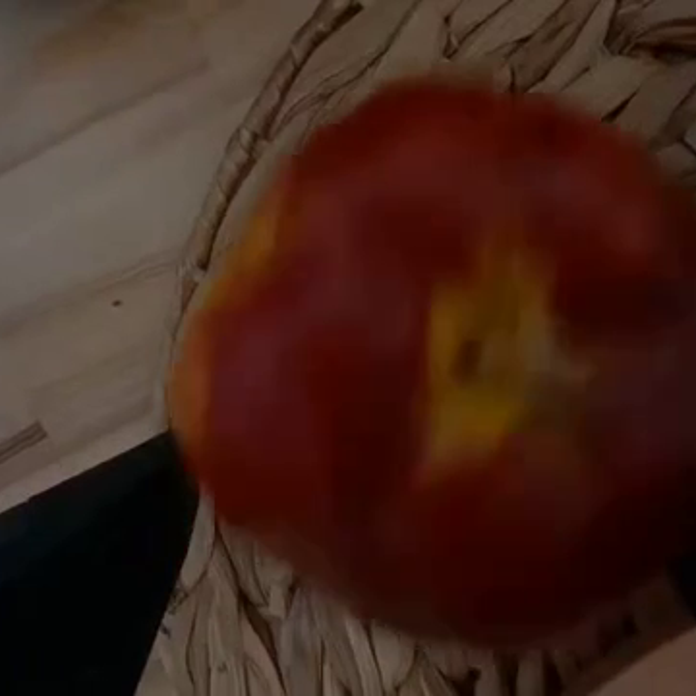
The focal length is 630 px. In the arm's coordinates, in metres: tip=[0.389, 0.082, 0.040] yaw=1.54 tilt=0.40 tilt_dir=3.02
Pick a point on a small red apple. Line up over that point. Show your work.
Small red apple: at (466, 348)
Where the gripper would land: (431, 462)
Offset right in the image: about -0.003 m
Offset up in the image: about 0.018 m
Image right, in the arm's axes = (cos(yaw), sin(yaw)) = (cos(1.54), sin(1.54)) = (0.031, 1.000)
Image up, in the arm's axes = (-sin(yaw), cos(yaw)) = (-1.000, 0.031)
Move = offset right * image right + offset up * image up = -0.003 * (0.031, 1.000) + 0.018 * (-1.000, 0.031) = (-0.018, -0.002) m
Goal = tip + move = (0.389, 0.082) + (-0.018, -0.002) = (0.371, 0.080) m
Length of the move = sqrt((-0.018)^2 + (-0.002)^2) = 0.018 m
Lined up before the move (within 0.02 m)? 0.018 < 0.02, so yes
